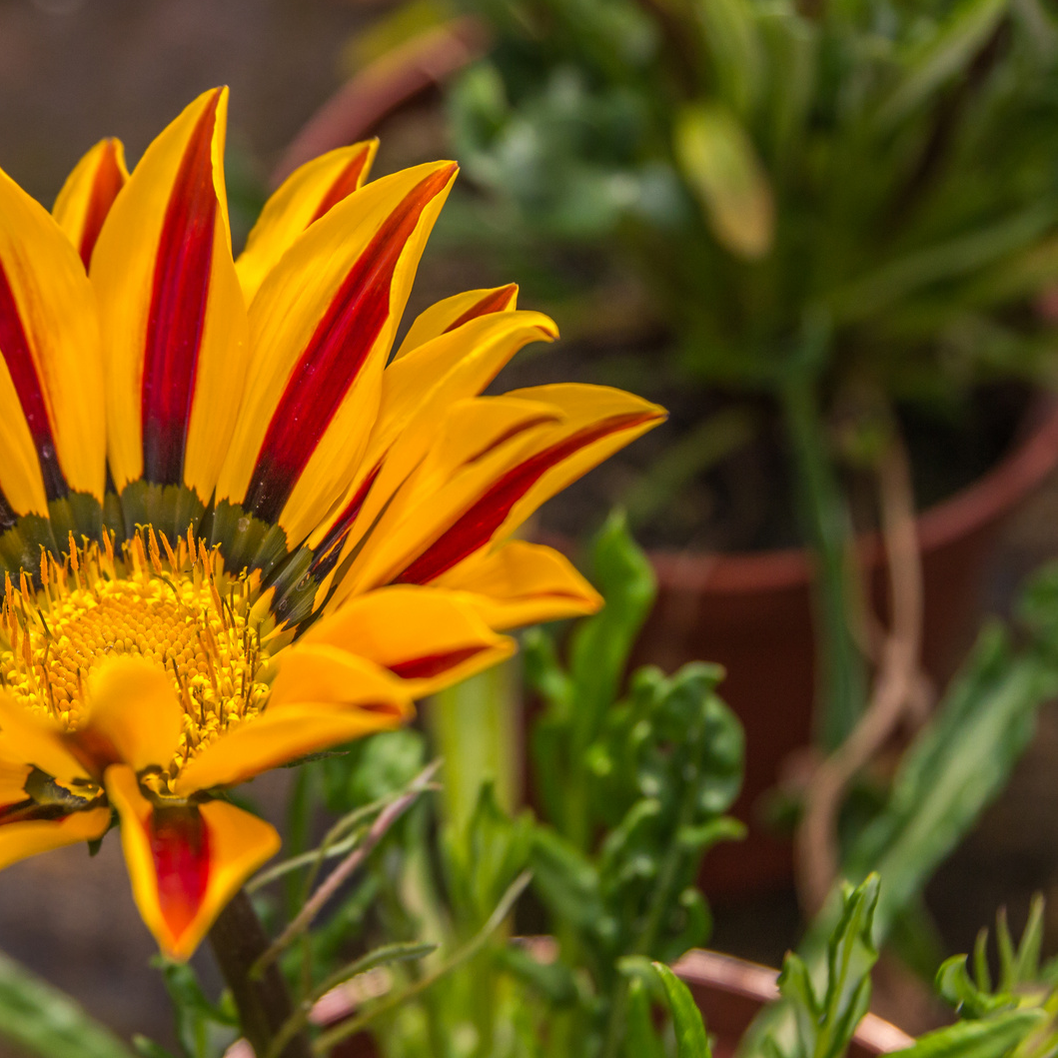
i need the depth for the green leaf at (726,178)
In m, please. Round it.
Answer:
The green leaf at (726,178) sits about 0.27 m away.
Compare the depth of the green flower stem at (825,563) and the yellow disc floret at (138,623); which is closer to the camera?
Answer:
I'd say the yellow disc floret.
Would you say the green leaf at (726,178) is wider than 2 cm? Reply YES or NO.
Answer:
NO
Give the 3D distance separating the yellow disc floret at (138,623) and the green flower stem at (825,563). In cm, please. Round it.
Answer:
It comes to 12 cm.
